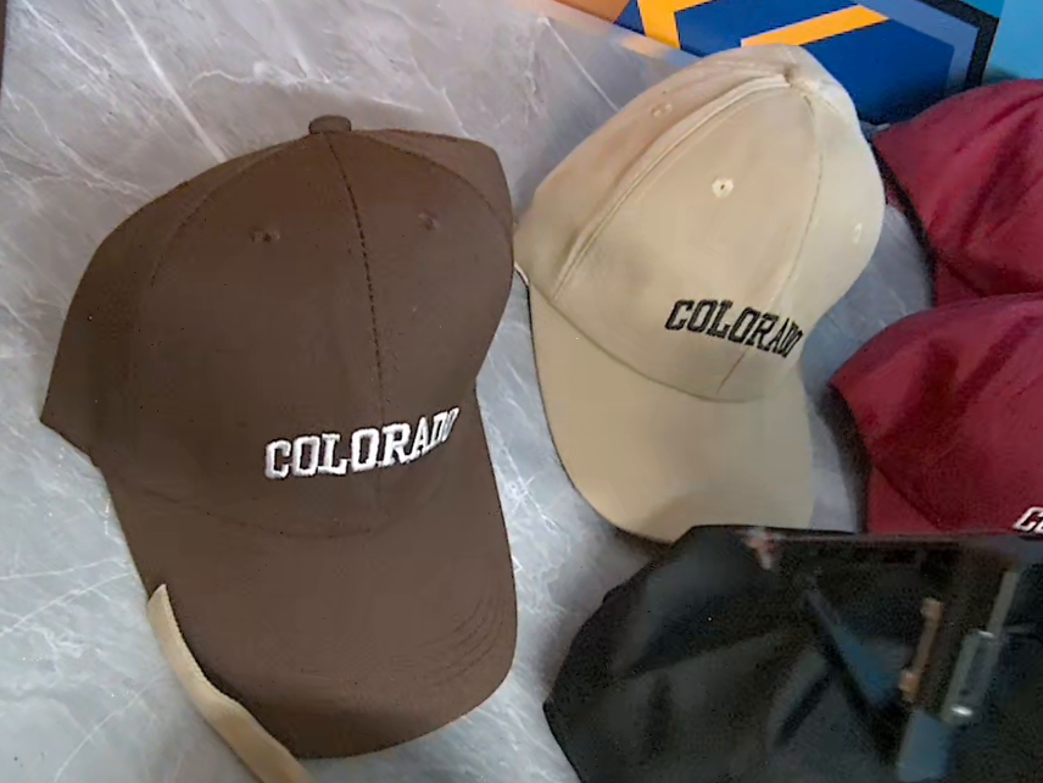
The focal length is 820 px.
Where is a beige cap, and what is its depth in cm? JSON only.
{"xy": [700, 229], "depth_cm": 37.6}
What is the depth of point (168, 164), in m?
0.373
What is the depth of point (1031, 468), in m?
0.417
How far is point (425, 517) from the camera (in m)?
0.333
